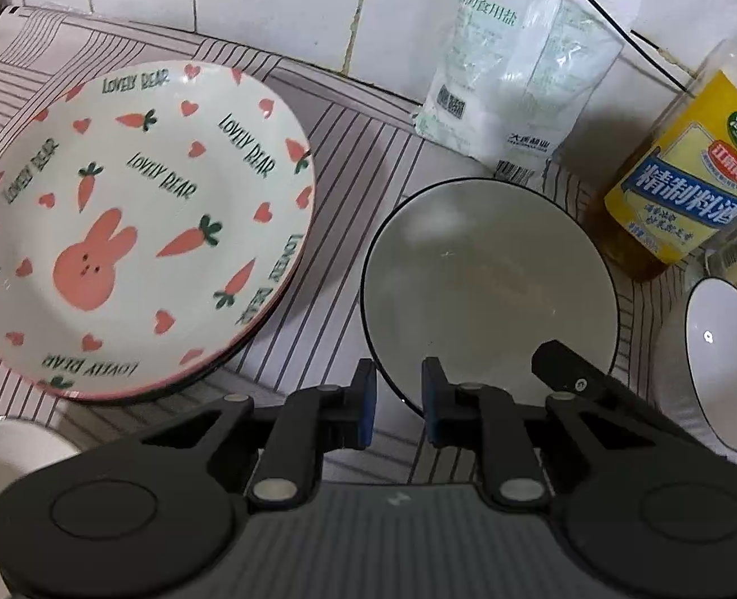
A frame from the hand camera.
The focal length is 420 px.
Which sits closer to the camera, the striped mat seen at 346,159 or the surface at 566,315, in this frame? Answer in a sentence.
Checking the striped mat seen at 346,159 against the surface at 566,315, the one with less depth is the surface at 566,315.

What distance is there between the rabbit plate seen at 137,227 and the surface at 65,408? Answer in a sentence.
The segment joining the rabbit plate seen at 137,227 and the surface at 65,408 has a length of 10.6 centimeters.

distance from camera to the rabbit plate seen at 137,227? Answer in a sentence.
Measured from the camera, the rabbit plate seen at 137,227 is 19.7 centimeters away.

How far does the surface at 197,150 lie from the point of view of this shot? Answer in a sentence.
Seen from the camera, the surface at 197,150 lies at a depth of 21.9 centimeters.

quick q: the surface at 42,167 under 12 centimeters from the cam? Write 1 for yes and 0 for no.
0

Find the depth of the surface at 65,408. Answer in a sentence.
The depth of the surface at 65,408 is 17.5 centimeters.

